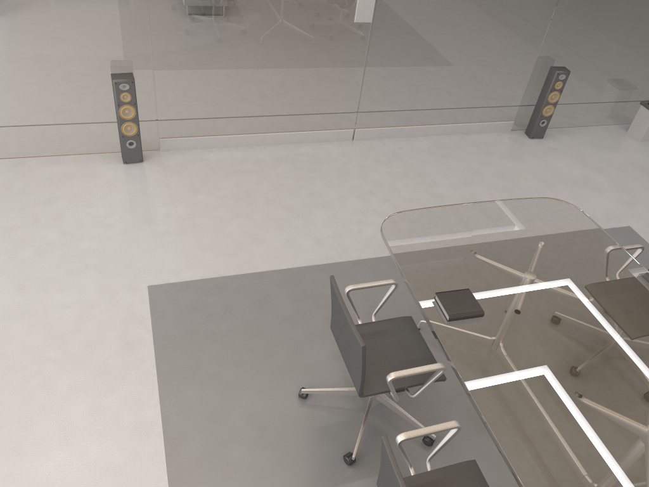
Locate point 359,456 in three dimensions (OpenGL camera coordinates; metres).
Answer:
(0.17, -1.05, -2.78)

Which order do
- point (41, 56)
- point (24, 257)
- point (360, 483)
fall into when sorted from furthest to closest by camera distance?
point (41, 56)
point (24, 257)
point (360, 483)

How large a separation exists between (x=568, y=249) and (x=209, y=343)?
2.07 m

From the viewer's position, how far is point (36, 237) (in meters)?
3.71

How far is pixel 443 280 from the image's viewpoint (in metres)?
2.76

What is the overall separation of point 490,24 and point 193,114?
2634 mm

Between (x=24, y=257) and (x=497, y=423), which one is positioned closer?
(x=497, y=423)

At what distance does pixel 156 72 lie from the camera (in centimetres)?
423

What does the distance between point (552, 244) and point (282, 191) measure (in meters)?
2.11

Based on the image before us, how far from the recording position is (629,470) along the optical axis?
2.08 m

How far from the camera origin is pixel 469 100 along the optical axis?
5280mm

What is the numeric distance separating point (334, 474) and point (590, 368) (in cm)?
127

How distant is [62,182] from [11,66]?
0.86m

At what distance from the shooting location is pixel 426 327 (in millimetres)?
3489

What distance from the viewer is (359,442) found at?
2739mm

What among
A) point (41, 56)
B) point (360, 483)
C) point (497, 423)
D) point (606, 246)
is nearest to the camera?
point (497, 423)

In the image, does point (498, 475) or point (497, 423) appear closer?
point (497, 423)

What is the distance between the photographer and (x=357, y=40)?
179 inches

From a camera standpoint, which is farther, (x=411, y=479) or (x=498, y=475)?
(x=498, y=475)

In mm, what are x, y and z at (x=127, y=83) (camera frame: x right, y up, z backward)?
(-1421, 1152, -4047)

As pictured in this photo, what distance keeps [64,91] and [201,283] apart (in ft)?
6.13

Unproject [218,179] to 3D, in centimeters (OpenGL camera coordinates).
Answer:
(-84, 51, -445)

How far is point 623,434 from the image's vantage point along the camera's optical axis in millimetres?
2199
